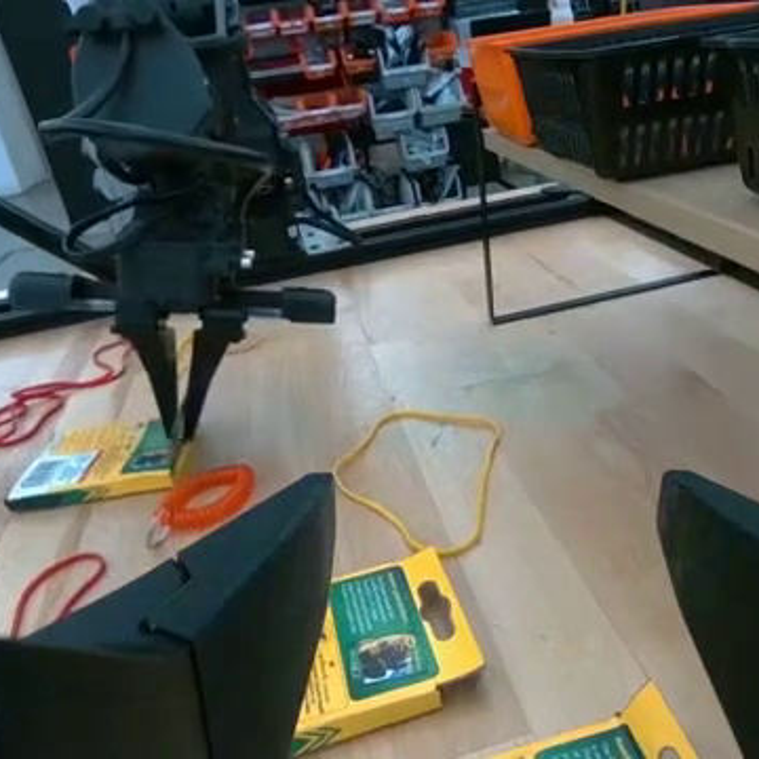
After a 20 cm push forward along its pointing axis, is the end effector still shy of the orange tray at 494,64? Answer yes or no.
Answer: yes
Depth reading at the green label at 376,618 in centimetres? Leave out the unit.
Answer: 28.4
What left-right and up-down translation of the end effector aligns it with the green label at 376,618, leaving depth alone in centimetres? Leave out the unit. Positive means right and down.
Answer: [-3.3, 13.4]
vertical gripper-frame offset to the orange tray at 494,64 in centimetres? Leave out the unit. Positive means down.
Answer: -9.0
